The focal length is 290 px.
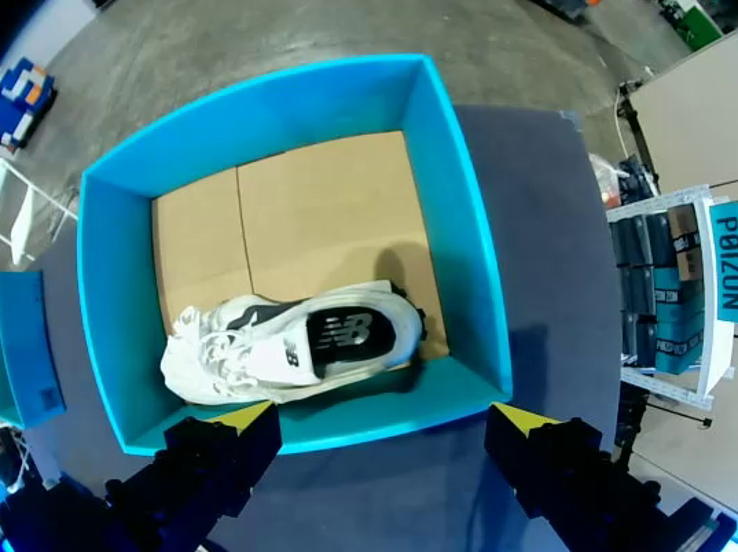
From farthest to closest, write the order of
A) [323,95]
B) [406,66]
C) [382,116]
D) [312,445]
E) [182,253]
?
[182,253] > [382,116] > [323,95] > [406,66] > [312,445]

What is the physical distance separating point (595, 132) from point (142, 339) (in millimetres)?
2041

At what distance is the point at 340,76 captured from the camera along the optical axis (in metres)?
0.21

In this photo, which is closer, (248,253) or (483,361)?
(483,361)

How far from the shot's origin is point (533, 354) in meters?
0.33

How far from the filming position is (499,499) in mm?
316

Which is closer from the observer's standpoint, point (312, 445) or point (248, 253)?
point (312, 445)

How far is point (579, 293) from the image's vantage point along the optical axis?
33.9 cm

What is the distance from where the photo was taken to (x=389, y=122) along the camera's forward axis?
1.025 ft

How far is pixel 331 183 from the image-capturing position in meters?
0.33

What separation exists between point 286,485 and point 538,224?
498 millimetres

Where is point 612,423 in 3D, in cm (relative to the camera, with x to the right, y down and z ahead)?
(43.9, 25.7, 33.1)

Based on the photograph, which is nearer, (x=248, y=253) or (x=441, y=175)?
(x=441, y=175)

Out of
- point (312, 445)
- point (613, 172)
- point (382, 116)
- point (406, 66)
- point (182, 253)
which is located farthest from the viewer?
point (613, 172)

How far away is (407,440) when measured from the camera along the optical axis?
1.041 feet

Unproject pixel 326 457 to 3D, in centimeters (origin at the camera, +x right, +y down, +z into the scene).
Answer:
(-5.8, 23.0, 31.3)

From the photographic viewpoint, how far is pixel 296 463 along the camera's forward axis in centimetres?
31.1

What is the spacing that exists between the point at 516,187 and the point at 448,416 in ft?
1.01

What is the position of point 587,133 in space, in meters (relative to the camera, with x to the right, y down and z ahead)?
(1.211, -0.852, 1.147)

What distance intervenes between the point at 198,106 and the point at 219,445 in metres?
0.26

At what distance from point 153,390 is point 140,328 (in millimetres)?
75

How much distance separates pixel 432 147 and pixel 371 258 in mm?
140

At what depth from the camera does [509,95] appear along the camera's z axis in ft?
3.75
